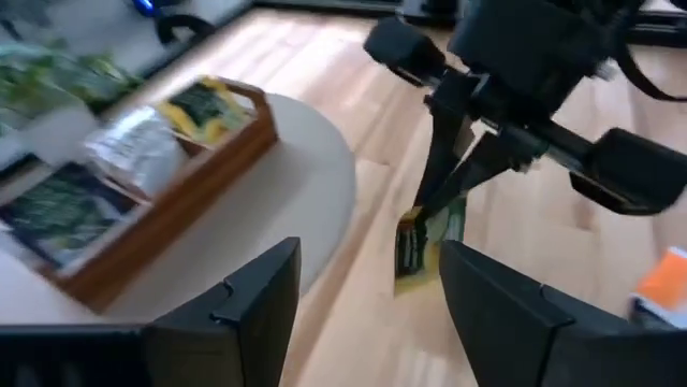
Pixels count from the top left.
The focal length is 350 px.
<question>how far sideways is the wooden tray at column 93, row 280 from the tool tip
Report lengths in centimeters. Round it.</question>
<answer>20 cm left</answer>
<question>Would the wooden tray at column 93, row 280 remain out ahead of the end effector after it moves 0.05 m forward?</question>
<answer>Yes</answer>
